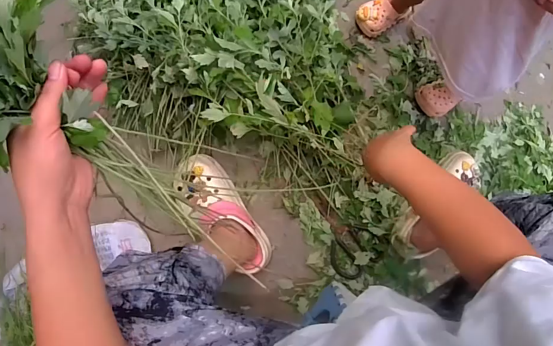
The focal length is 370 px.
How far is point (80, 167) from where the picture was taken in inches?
9.24

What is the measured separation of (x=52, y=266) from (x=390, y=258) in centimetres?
67.9

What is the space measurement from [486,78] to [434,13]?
12.3 centimetres

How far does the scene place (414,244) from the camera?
2.264 feet

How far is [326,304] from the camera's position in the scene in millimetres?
701

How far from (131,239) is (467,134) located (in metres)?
0.768

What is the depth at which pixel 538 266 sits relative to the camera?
0.861ft

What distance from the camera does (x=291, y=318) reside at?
29.19 inches

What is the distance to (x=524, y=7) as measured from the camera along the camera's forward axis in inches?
13.03

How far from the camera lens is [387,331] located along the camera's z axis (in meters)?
0.251

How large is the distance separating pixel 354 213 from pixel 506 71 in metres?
0.419

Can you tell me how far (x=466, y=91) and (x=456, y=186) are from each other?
22.9cm

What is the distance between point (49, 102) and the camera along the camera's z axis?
20.8cm

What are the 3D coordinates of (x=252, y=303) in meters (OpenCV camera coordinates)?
(-0.049, 0.278, 0.746)

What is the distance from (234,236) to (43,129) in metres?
0.453

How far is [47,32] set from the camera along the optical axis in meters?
0.732

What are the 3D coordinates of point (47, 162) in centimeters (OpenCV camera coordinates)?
(-14.8, -0.8, 20.5)

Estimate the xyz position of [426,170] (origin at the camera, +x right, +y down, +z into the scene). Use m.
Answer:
(0.169, -0.003, 0.389)
